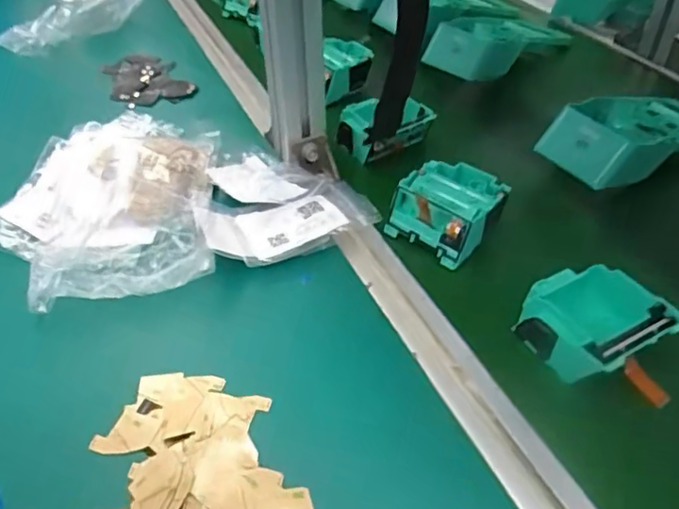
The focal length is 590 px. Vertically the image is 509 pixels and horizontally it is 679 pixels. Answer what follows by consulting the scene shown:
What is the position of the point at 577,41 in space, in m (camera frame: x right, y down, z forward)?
(0.283, -0.254, 0.728)

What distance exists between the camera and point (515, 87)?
26.21 inches

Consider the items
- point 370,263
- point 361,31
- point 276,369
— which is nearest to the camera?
point 276,369

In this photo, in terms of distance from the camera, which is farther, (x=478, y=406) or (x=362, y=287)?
(x=362, y=287)

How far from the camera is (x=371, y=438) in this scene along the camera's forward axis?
38.3 cm

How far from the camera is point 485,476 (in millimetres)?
353

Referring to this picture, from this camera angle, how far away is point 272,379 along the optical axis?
423mm

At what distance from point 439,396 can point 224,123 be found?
368 millimetres

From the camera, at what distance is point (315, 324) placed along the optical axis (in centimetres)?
43.2

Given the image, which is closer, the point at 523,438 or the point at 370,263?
the point at 523,438

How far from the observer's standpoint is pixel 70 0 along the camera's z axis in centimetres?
81.3

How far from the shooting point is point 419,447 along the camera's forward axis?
1.225 ft

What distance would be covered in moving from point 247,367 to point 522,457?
7.59 inches

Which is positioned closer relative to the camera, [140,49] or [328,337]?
[328,337]

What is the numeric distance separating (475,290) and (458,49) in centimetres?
28.8

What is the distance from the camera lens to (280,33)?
49.6cm

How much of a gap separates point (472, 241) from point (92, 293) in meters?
0.295

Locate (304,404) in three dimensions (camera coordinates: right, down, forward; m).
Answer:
(-0.025, 0.104, 0.407)

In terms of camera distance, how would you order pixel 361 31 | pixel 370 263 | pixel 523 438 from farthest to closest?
pixel 361 31 > pixel 370 263 > pixel 523 438

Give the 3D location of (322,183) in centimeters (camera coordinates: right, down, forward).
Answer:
(-1.6, -6.3, 52.9)

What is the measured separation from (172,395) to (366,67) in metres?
0.425

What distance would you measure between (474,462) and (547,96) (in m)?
0.424

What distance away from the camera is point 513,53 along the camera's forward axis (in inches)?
24.63
